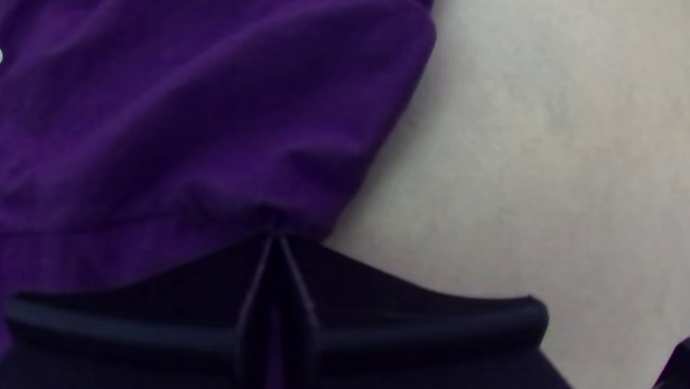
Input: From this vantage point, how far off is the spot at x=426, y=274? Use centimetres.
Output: Its depth is about 11.5 cm.
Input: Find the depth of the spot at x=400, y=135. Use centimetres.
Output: About 11.8 cm from the camera.
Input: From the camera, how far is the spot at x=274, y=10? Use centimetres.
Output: The camera is 10.9 cm from the spot at x=274, y=10.
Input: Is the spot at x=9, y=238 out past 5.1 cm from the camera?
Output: yep
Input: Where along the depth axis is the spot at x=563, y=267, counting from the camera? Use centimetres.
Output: 11.4 cm or so.
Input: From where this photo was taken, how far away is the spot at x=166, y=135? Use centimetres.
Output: It's about 10.2 cm away.
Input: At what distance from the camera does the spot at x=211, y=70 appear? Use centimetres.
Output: 10.1 cm, roughly.
